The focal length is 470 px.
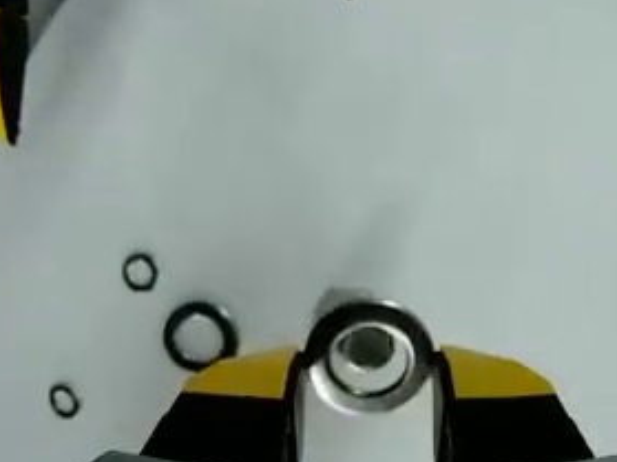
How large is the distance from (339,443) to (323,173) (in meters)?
0.129

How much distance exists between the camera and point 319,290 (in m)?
0.213

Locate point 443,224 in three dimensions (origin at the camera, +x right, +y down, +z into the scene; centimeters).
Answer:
(6.3, -0.2, 21.6)

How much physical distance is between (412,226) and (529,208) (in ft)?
0.203

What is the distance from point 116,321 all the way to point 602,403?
0.255 metres

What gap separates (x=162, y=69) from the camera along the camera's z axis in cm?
21.8

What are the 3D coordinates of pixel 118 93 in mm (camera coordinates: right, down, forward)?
(-98, -66, 217)

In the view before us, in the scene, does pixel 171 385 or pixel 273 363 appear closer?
pixel 273 363

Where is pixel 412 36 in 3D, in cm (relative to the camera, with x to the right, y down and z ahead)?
(5.3, -9.8, 22.1)

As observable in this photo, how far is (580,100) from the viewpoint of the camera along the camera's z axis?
22.0cm

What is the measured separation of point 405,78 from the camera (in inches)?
8.64

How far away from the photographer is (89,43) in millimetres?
219

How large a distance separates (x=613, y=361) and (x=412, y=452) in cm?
11.9

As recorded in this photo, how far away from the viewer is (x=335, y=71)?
219 millimetres

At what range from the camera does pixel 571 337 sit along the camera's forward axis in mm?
213

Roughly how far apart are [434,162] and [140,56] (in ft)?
0.518

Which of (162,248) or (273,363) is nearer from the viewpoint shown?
(273,363)

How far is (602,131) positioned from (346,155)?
14.5cm

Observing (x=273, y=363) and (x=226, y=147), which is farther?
(x=226, y=147)

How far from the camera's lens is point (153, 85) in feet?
0.715

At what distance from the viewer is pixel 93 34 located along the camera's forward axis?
0.719ft
